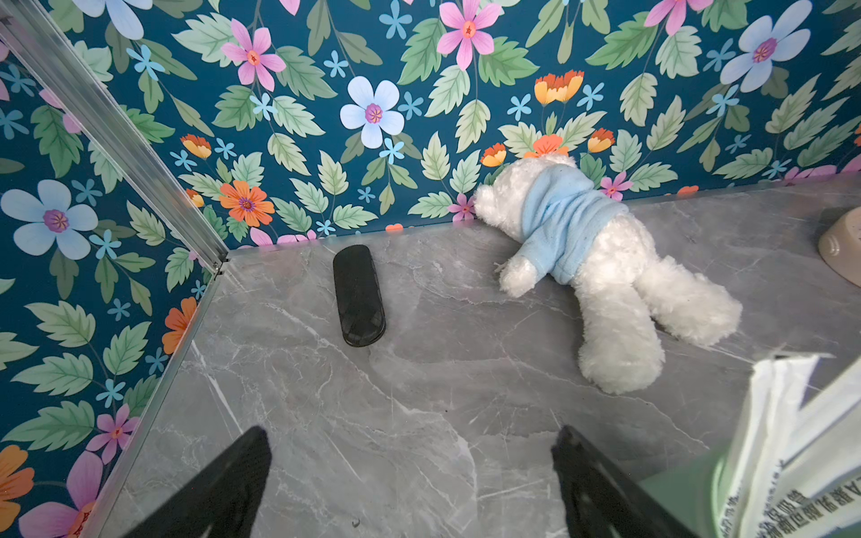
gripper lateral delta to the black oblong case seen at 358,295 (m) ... left 0.077
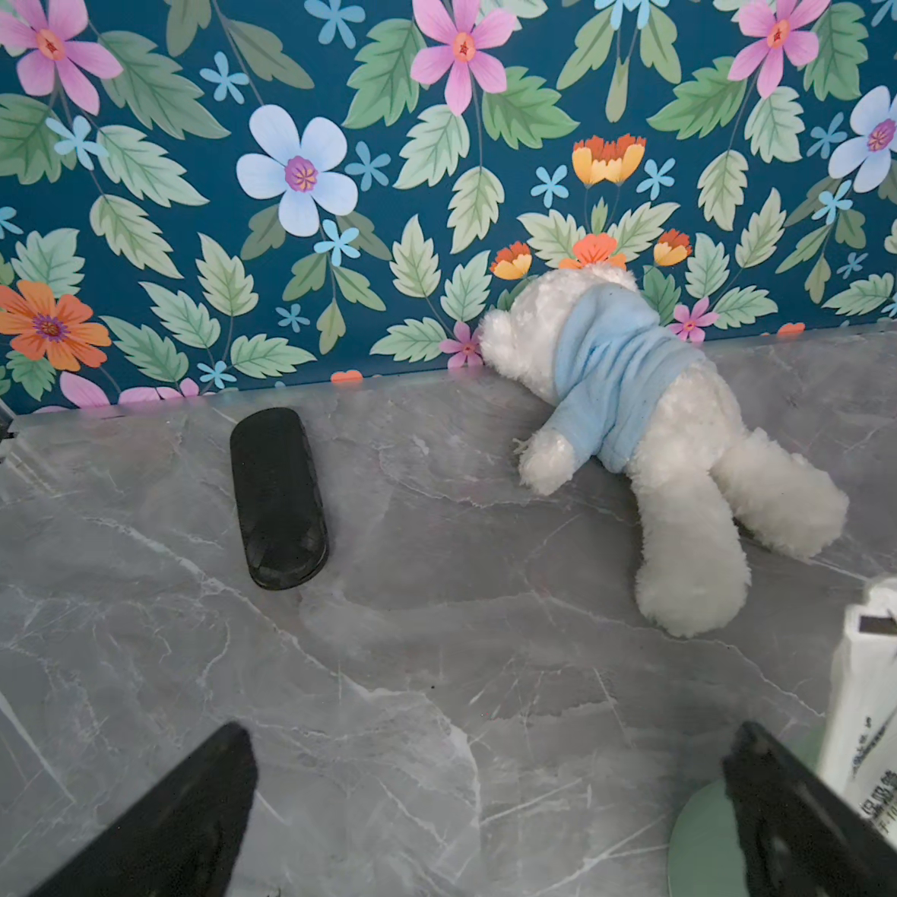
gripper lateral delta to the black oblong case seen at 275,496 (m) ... left 0.170
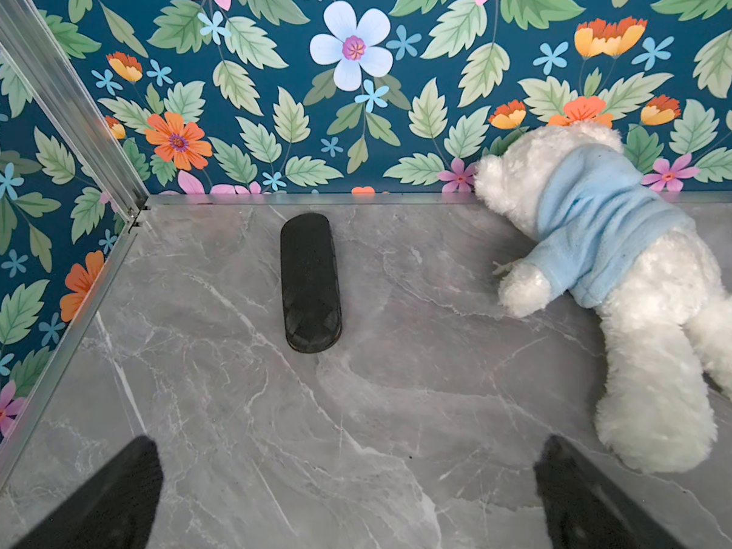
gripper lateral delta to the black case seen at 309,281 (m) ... left 0.047
